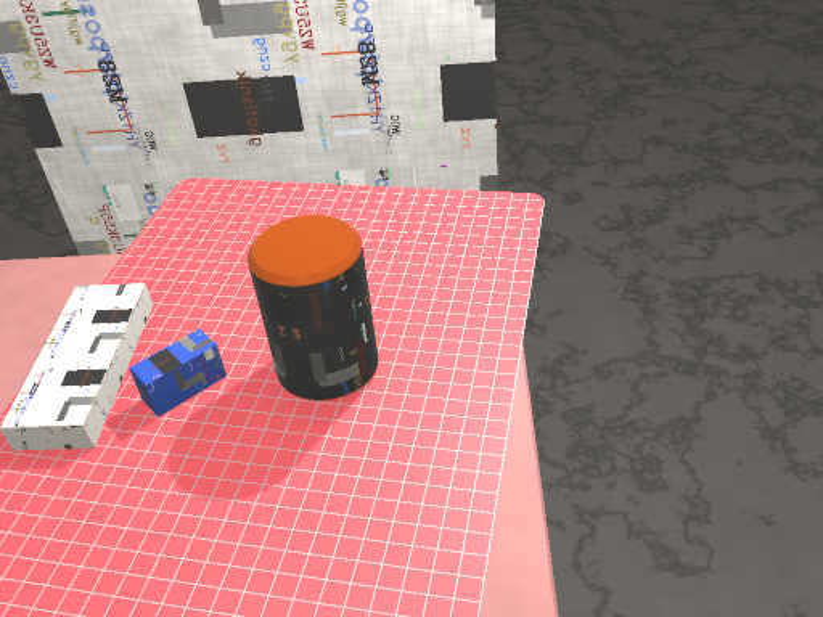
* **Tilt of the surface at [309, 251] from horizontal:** 0°
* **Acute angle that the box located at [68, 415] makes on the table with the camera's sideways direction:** 88°
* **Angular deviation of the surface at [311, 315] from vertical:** 0°
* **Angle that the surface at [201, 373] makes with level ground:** 90°
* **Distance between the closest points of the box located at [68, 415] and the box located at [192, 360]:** 20 millimeters
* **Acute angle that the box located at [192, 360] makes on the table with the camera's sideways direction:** 42°
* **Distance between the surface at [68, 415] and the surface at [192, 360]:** 87 millimeters
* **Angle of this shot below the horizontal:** 40°
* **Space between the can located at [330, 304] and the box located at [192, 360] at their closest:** 37 millimeters
